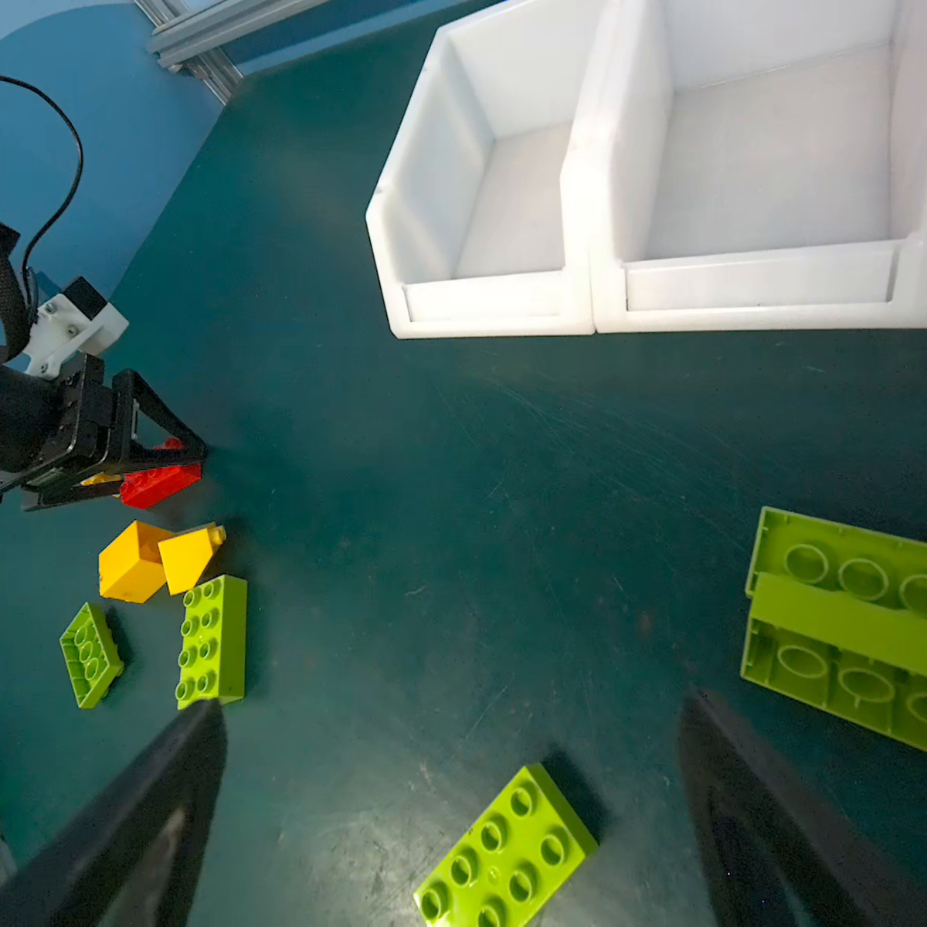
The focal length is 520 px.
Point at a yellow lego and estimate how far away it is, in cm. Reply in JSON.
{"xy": [131, 574], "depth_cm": 34.8}
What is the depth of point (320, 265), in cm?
43.2
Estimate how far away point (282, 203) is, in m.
0.51
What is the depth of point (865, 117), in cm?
24.9
